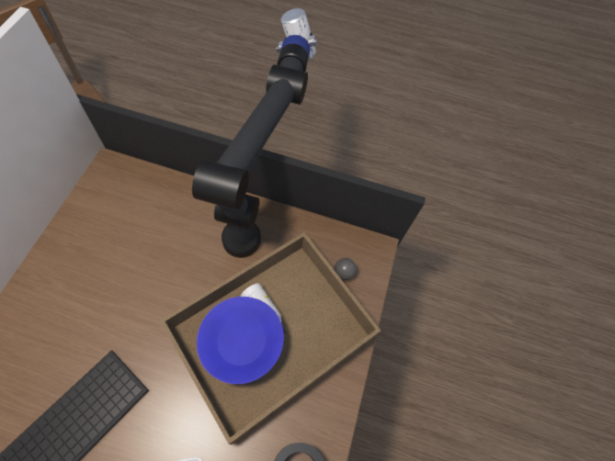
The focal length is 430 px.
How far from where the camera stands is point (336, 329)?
3.459ft

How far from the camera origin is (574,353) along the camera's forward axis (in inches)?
74.97

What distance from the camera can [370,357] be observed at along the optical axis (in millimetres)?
1033

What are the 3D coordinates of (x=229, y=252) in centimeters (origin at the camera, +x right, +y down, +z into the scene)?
(-20.4, 5.8, 111.0)

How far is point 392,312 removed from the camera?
6.306ft

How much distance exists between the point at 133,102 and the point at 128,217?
146.6 centimetres

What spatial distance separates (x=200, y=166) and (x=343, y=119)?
1752 millimetres

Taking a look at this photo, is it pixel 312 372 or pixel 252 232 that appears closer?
pixel 312 372

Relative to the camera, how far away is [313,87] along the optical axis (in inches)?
98.29

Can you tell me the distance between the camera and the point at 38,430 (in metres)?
0.896

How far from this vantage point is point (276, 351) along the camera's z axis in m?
0.951

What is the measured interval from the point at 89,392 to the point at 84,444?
10.0 centimetres

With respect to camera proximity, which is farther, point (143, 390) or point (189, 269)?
point (189, 269)

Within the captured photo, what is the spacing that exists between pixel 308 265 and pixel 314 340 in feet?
0.628

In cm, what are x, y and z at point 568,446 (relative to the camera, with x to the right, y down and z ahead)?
(101.7, 84.3, 173.5)

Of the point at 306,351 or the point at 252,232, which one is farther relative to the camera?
the point at 252,232

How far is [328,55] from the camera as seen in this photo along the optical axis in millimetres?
2627
